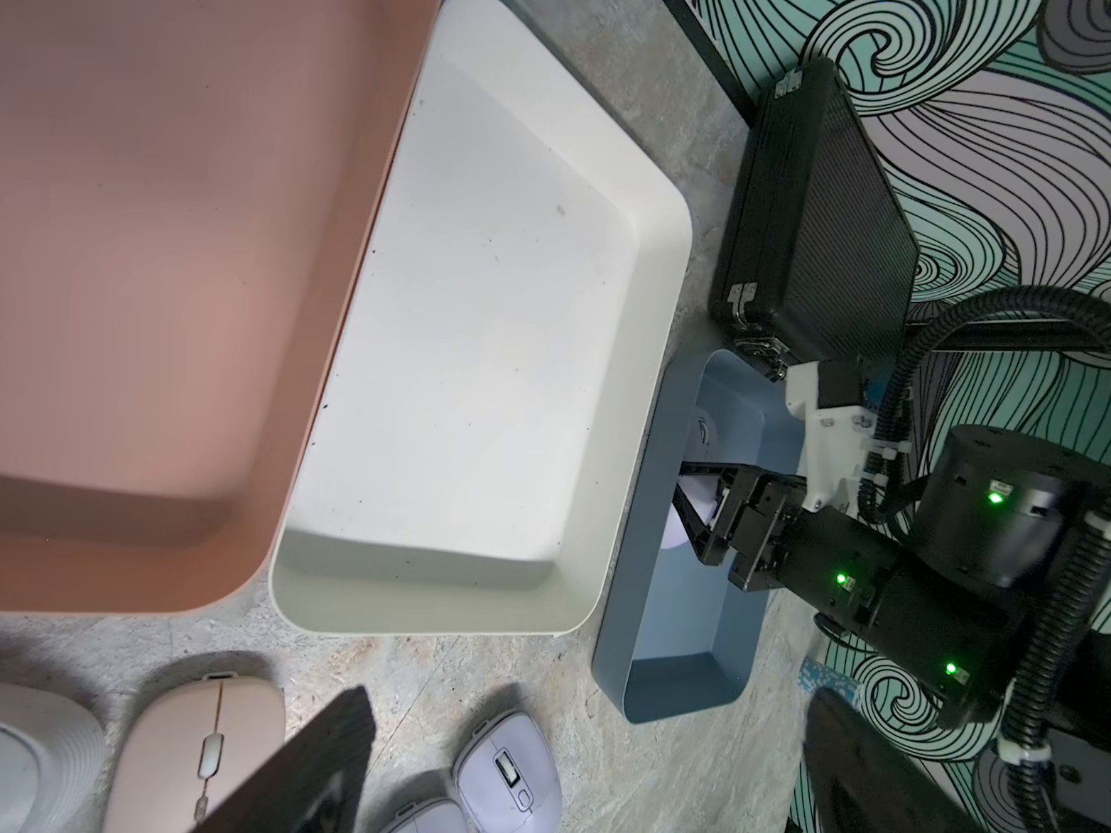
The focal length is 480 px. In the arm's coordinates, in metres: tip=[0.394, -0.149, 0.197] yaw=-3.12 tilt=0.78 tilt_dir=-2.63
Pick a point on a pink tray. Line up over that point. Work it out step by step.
Pink tray: pixel (152, 152)
Going straight down, the gripper lands at: (338, 506)
Offset right in the image ≈ -0.055 m
Offset up in the image ≈ 0.135 m
Image right, in the arm's axes = (cos(yaw), sin(yaw)) = (cos(-3.12), sin(-3.12)) = (-1.000, -0.022)
Image up, in the arm's axes = (-sin(yaw), cos(yaw)) = (0.022, -1.000)
Move = offset right × image right + offset up × image up = -0.055 × (-1.000, -0.022) + 0.135 × (0.022, -1.000) = (0.058, -0.134) m
New position = tip + move = (0.394, -0.149) + (0.058, -0.134) = (0.452, -0.283) m
Distance to move = √(0.058² + (-0.134)²) = 0.146 m
Lined up before moving (within 0.02 m)? 0.146 ≥ 0.02, so no
